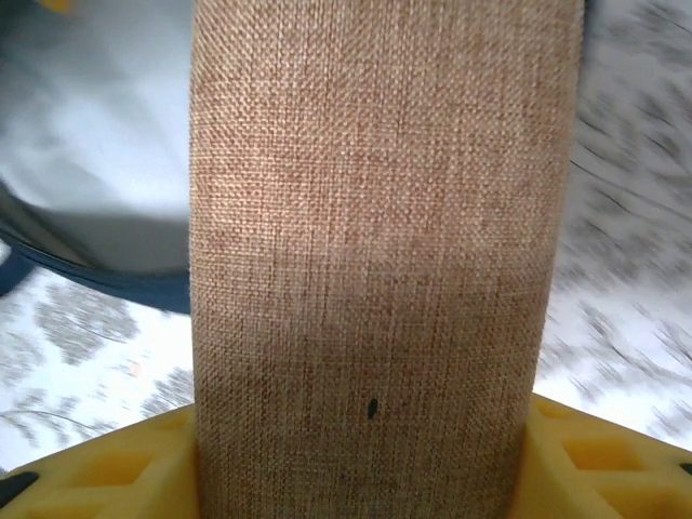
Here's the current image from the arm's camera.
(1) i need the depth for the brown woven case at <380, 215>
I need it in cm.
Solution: Approximately 6.2 centimetres
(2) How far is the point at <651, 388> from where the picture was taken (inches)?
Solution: Approximately 7.1 inches
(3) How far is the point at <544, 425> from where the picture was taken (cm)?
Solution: Approximately 7.5 centimetres
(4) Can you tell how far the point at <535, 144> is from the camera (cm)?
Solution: Approximately 6.2 centimetres
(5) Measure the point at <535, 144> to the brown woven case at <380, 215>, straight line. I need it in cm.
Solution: Approximately 2.5 centimetres
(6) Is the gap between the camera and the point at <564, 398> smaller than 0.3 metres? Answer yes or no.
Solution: Yes
